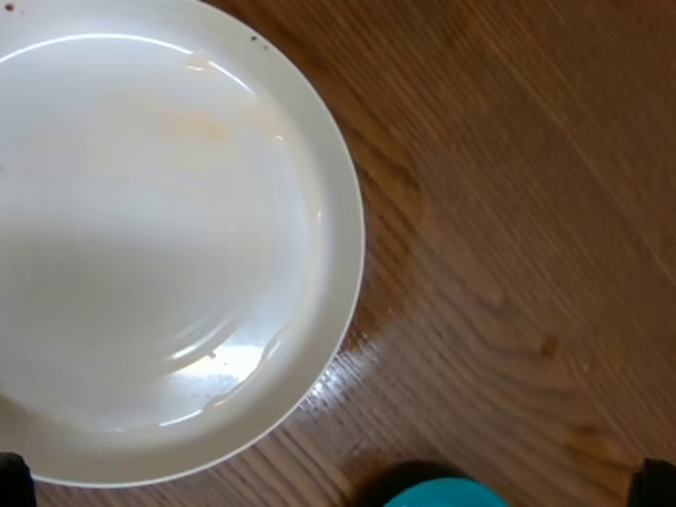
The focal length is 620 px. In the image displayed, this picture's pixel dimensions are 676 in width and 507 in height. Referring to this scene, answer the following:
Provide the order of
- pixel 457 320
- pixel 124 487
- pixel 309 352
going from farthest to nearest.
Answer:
pixel 457 320 > pixel 309 352 > pixel 124 487

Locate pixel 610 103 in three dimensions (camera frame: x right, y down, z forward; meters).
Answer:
(0.154, -0.085, 0.350)

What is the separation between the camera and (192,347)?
10.05 inches

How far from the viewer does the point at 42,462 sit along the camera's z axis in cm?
21.9

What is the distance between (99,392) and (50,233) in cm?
6.5

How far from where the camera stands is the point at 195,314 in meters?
0.26

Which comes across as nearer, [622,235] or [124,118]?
[124,118]

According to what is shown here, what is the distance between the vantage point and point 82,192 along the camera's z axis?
0.24 m

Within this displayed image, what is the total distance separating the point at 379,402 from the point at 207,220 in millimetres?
118

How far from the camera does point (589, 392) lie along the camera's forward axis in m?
0.34

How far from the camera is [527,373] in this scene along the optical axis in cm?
32.3

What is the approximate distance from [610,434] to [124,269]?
27.3 cm

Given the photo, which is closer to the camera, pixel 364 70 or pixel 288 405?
pixel 288 405

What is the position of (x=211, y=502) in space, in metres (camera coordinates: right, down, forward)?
(-0.055, 0.108, 0.262)

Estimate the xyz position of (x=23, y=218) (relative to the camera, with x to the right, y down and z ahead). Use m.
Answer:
(-0.121, -0.013, 0.234)

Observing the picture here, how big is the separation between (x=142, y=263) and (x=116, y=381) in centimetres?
4.8

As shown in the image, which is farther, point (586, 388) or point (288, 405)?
point (586, 388)

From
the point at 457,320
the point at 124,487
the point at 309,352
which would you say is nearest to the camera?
the point at 124,487

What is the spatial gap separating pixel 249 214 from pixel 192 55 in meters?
0.07

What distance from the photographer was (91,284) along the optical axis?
243mm

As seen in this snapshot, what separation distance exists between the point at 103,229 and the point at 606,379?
0.27 m

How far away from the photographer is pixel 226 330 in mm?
260

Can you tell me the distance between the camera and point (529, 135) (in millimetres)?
330
